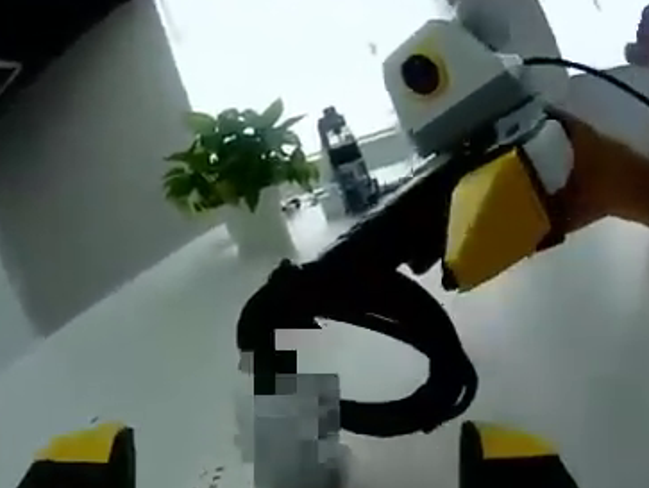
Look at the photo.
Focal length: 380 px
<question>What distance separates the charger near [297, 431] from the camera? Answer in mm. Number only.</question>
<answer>133</answer>
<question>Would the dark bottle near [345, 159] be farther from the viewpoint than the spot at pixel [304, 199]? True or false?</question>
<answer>False</answer>
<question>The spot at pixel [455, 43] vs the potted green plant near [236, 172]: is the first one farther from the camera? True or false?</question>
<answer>False</answer>
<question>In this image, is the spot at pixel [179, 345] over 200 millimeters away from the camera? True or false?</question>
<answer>True</answer>
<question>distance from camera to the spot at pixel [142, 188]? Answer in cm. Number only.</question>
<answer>232.8</answer>
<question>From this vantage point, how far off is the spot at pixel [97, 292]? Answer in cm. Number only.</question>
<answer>259.8</answer>
